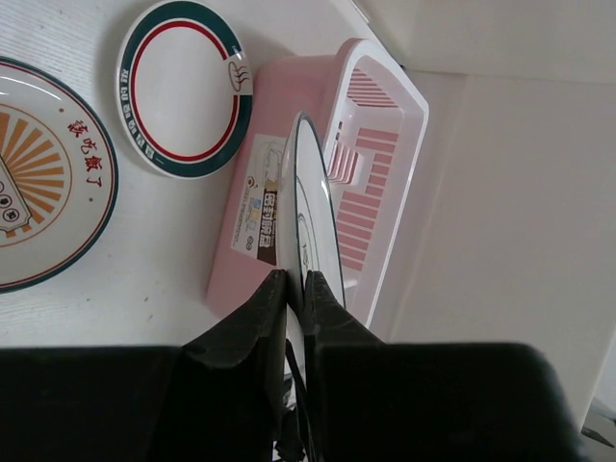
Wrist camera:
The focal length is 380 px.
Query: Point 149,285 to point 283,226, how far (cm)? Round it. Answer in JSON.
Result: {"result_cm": 34}
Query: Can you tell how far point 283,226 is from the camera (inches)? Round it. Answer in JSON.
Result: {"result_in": 6}
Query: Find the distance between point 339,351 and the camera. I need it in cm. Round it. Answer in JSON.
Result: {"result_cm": 3}
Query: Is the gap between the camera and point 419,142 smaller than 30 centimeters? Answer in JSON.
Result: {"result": false}
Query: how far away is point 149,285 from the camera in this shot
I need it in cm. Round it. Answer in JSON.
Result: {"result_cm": 44}
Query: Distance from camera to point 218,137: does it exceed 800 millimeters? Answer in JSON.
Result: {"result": false}
